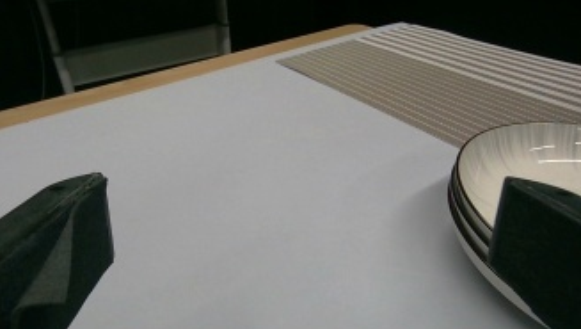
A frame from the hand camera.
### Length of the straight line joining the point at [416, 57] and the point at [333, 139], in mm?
roughly 246 millimeters

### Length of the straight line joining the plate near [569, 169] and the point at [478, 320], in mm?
roughly 152 millimeters

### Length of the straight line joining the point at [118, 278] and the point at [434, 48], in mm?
roughly 512 millimeters

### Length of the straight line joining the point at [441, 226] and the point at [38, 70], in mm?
roughly 1671 millimeters

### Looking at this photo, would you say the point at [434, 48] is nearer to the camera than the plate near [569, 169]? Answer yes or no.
no

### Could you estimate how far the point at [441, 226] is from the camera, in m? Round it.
roughly 0.27 meters

